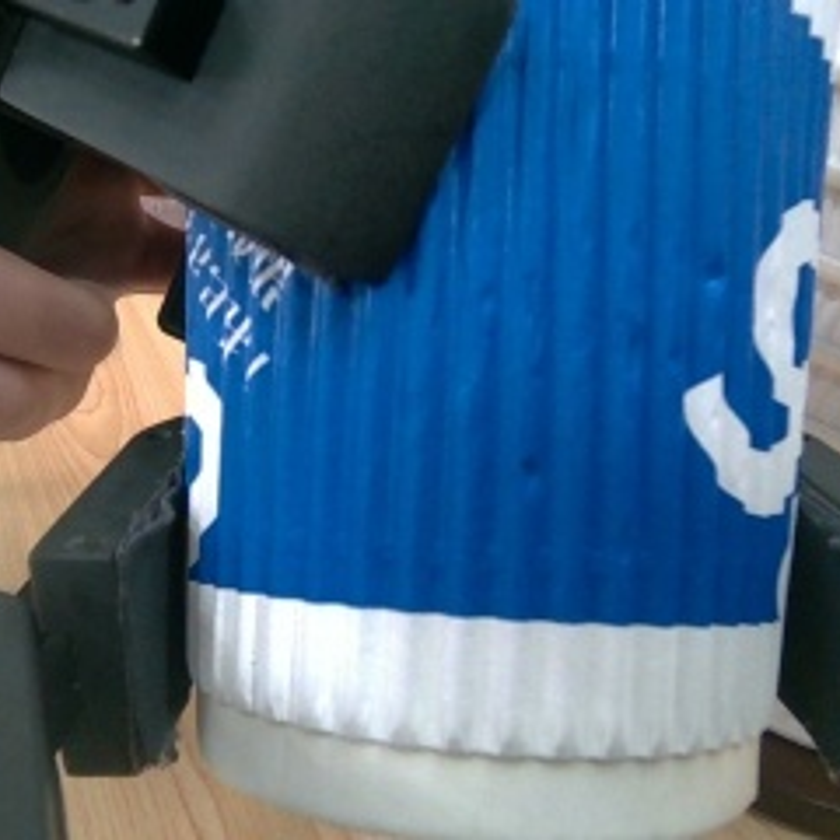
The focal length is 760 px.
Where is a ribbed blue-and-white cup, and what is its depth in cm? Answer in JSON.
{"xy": [491, 446], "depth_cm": 6.0}
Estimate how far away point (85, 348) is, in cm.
15.4
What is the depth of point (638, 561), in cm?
6.2
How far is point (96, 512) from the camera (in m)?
0.07
